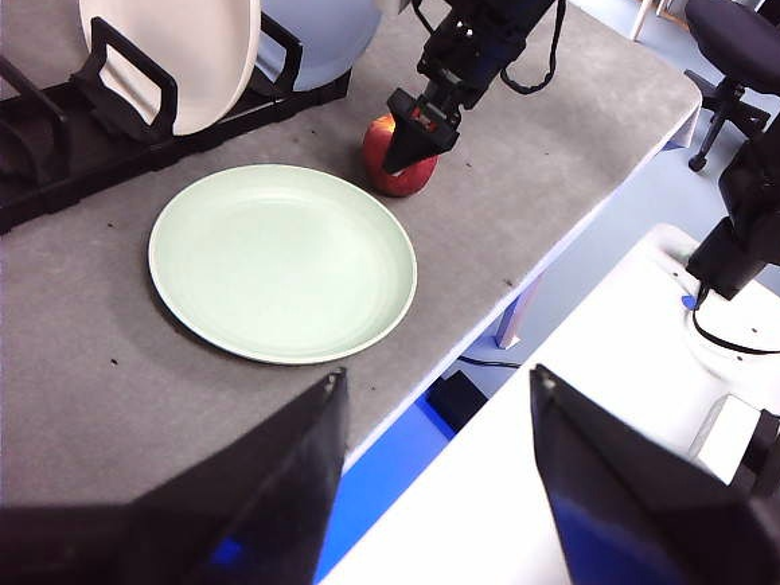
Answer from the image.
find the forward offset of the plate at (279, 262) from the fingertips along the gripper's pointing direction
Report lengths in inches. 13.6 inches
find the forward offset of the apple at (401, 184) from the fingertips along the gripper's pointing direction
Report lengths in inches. 17.3 inches
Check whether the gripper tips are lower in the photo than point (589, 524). no
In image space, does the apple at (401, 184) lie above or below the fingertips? above
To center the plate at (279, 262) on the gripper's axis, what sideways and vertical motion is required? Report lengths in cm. 12.9 centimeters left and 10.0 centimeters down
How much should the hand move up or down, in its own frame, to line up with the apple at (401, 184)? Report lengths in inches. 2.3 inches down
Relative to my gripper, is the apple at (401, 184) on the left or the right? left
